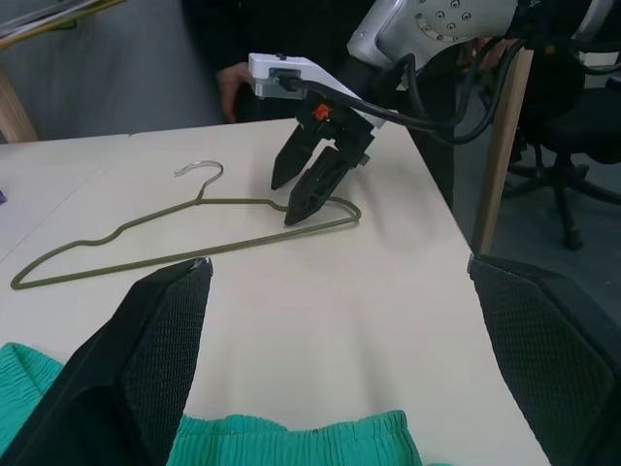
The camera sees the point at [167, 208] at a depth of 0.356 m.
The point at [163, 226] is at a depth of 0.328 m.
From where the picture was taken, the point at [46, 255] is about 0.313 m away.
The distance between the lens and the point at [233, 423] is 0.170 m.
